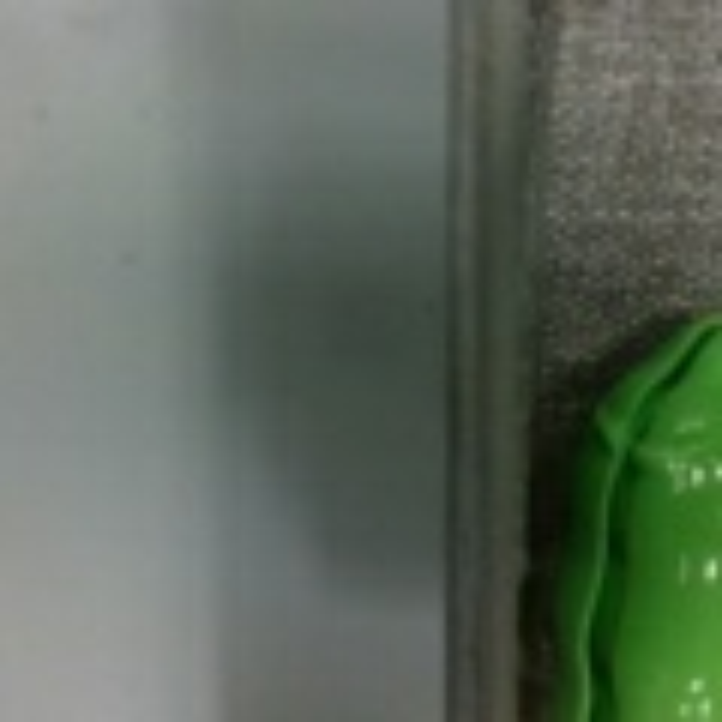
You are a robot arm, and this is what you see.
distance from camera to point (123, 177)? Answer in inches. Tell me briefly.
Answer:
The camera sees point (123, 177) at a depth of 9.1 in.
what depth is point (400, 514) at
Answer in inches. Tell me briefly.
Answer:
Along the camera's viewing axis, point (400, 514) is 10.4 in out.
How far away does point (117, 418) sit from the point where this was shot? Answer in inches. Tell me briefly.
Answer:
By my estimate, point (117, 418) is 9.8 in from the camera.
Say whether point (237, 165) is located less than 20 in from the camera that shot this.
Answer:
yes
Work out whether point (694, 87) or point (231, 111) is the more distant one. Answer in a sentence.
Answer:
Between point (694, 87) and point (231, 111), the greater distance from the camera belongs to point (231, 111).
